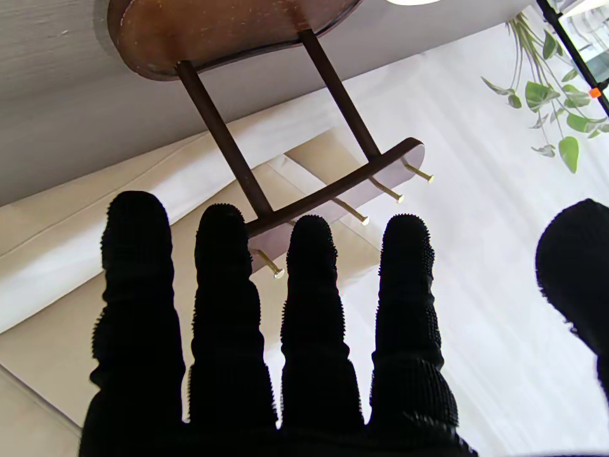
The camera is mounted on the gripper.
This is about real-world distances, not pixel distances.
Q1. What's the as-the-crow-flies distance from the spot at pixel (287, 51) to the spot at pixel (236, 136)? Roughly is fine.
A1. 15 cm

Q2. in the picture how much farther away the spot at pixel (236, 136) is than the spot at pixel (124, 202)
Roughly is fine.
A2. 40 cm

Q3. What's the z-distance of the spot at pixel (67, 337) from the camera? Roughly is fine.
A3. 38 cm

